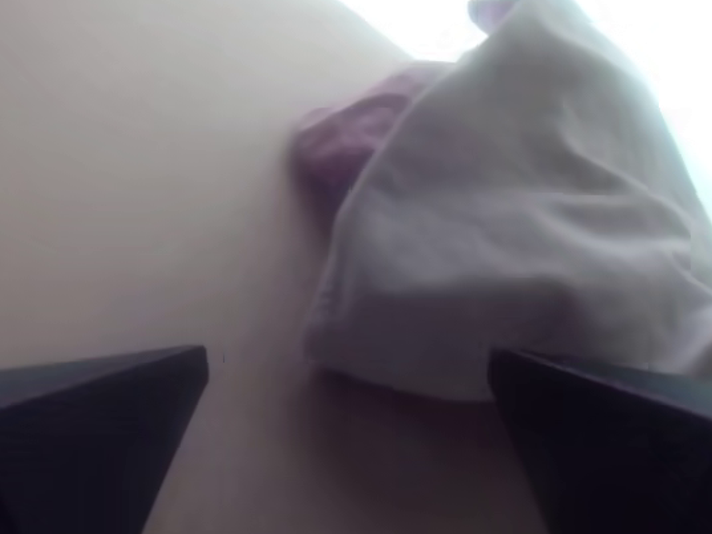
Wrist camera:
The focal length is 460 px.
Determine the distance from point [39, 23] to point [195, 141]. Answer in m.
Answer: 0.111
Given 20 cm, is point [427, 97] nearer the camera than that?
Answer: Yes
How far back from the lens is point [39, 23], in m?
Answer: 0.162
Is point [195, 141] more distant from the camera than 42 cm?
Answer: No
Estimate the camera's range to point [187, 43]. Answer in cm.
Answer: 22.3
